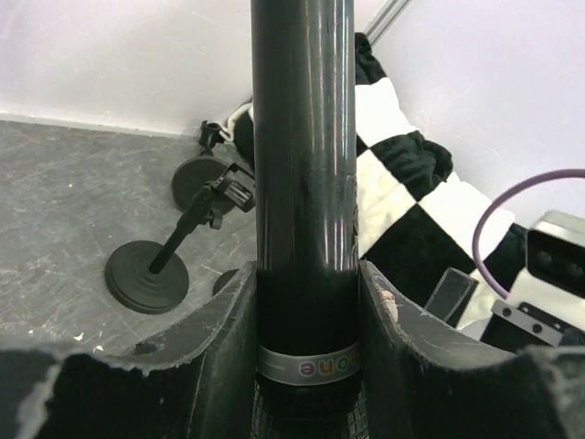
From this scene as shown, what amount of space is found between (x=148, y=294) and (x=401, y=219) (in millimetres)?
418

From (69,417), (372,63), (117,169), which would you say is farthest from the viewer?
(372,63)

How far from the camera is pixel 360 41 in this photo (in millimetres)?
823

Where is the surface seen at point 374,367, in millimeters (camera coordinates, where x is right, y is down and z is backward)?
(20, 37, -97)

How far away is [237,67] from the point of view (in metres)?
0.781

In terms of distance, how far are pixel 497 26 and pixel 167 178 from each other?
0.677 metres

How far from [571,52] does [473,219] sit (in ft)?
1.110

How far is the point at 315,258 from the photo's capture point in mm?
117

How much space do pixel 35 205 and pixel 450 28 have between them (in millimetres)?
791

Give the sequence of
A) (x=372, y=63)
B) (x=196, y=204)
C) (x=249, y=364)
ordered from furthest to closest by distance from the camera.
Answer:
(x=372, y=63) > (x=196, y=204) > (x=249, y=364)

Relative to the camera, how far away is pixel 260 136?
0.122m

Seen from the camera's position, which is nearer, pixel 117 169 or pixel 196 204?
pixel 196 204

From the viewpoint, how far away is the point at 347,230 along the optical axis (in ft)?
0.400

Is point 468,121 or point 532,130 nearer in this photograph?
point 532,130

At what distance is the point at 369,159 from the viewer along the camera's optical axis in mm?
712

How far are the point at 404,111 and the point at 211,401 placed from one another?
2.851 feet

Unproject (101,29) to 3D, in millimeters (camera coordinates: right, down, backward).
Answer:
(-276, -275, -585)

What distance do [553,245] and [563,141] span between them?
0.573 meters

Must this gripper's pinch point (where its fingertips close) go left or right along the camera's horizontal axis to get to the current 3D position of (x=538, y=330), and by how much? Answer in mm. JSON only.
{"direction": "right", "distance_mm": 145}

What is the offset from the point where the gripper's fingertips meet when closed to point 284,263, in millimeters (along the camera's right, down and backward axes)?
(-9, -6, 30)

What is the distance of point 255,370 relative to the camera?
11.5 centimetres

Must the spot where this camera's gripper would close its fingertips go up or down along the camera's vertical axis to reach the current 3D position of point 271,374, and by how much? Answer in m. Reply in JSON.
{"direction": "down", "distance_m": 0.028}

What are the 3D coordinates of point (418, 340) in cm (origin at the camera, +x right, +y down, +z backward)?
(2.5, 2.4, -7.6)

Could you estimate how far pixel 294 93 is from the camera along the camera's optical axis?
0.116 m

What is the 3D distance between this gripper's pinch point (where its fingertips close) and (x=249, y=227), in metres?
0.617

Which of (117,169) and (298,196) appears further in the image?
(117,169)

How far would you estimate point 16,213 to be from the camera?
1.661ft
